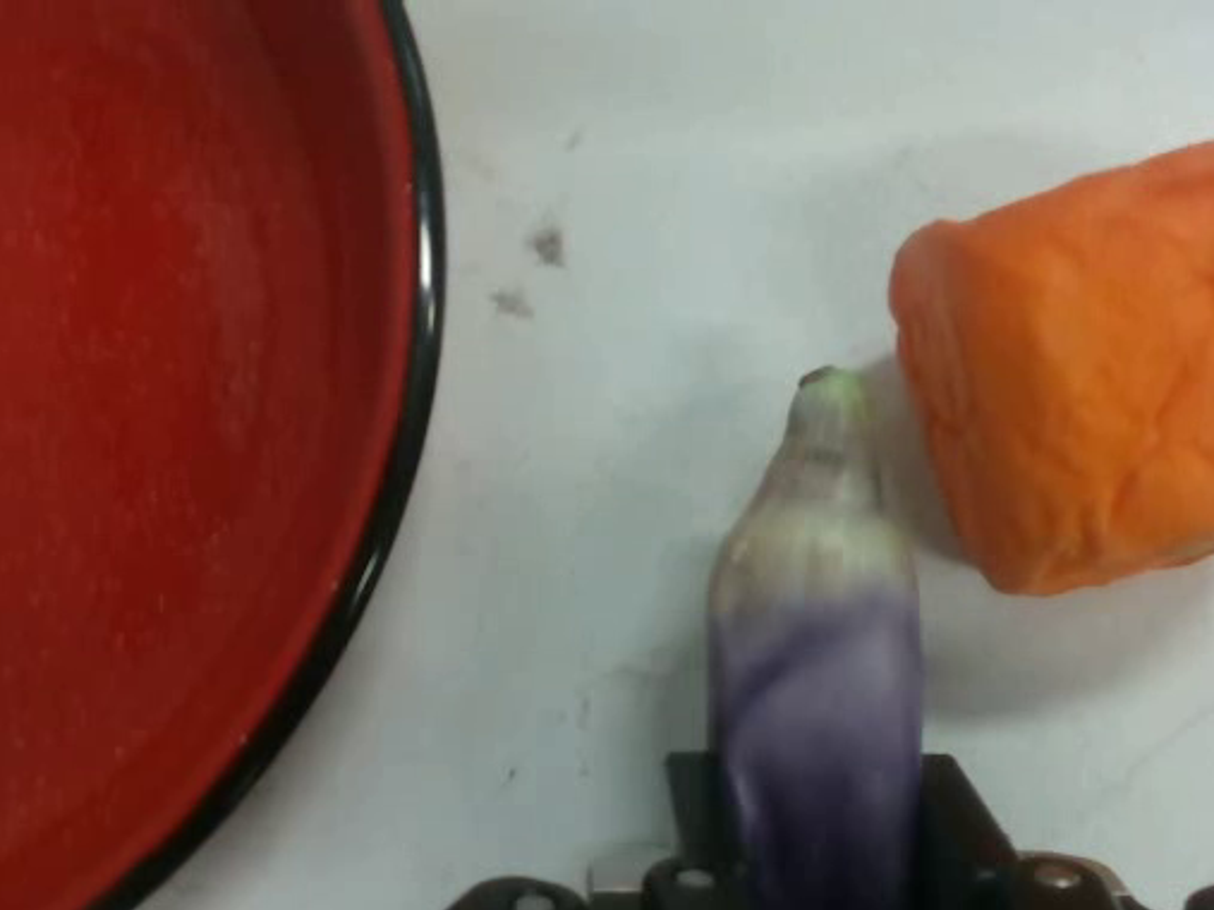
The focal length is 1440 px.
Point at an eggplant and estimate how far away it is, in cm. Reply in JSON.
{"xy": [827, 722], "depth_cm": 16.4}
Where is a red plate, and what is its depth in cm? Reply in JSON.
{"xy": [70, 480], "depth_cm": 23.6}
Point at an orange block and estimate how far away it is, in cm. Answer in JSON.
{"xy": [1128, 360], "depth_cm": 16.3}
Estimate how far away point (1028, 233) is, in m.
0.166
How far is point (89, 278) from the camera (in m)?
0.241
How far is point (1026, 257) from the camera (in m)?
0.164
